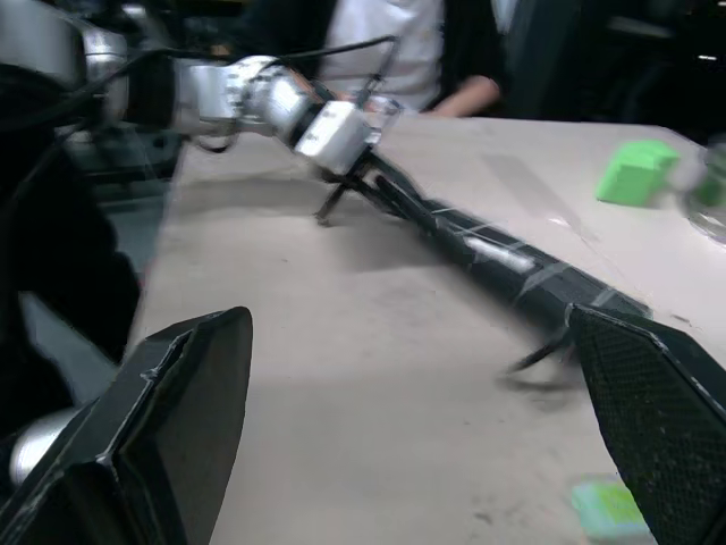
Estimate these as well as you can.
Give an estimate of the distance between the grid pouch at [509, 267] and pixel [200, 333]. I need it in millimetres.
269 mm.
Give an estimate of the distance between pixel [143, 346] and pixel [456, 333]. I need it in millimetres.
253 mm.
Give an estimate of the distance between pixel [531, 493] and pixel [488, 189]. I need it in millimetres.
336 mm.
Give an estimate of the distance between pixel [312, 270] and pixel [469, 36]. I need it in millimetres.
773 mm.
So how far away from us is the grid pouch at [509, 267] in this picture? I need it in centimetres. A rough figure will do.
31 cm.
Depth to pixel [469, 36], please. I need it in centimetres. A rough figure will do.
90 cm.
